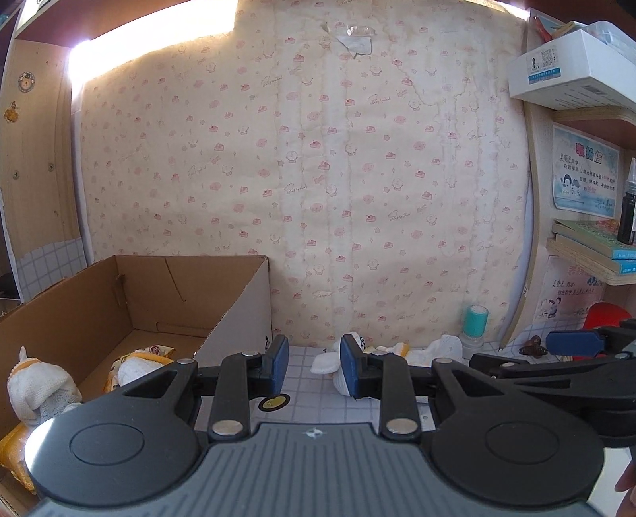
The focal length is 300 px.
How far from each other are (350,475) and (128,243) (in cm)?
38.9

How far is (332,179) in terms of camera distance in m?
0.288

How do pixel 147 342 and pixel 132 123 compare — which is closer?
pixel 132 123

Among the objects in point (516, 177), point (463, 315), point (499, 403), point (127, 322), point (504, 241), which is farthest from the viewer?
point (127, 322)

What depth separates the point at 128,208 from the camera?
0.313m

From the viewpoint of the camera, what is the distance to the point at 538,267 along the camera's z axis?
0.277 meters

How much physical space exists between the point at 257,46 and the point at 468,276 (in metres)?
0.347

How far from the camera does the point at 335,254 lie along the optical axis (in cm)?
31.7

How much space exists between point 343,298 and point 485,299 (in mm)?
179

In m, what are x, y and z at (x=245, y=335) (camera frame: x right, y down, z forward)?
(-0.058, 0.056, 0.242)

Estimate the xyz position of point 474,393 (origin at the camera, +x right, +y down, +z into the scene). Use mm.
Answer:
(50, 39, 77)

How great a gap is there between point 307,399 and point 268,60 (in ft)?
1.144

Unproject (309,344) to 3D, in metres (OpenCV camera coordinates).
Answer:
(-0.006, 0.096, 0.366)

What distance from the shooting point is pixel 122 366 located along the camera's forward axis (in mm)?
181

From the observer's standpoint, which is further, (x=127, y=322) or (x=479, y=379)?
(x=127, y=322)

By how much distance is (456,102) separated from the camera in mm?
243

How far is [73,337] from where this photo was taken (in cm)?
24.9

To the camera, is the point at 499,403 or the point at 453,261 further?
the point at 453,261

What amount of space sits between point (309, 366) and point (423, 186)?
233 mm

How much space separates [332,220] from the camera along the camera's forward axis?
0.303 meters

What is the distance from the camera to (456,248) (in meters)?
0.300

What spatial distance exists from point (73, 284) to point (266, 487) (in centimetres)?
34.8

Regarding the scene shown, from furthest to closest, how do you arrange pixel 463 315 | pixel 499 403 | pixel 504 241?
pixel 463 315, pixel 504 241, pixel 499 403
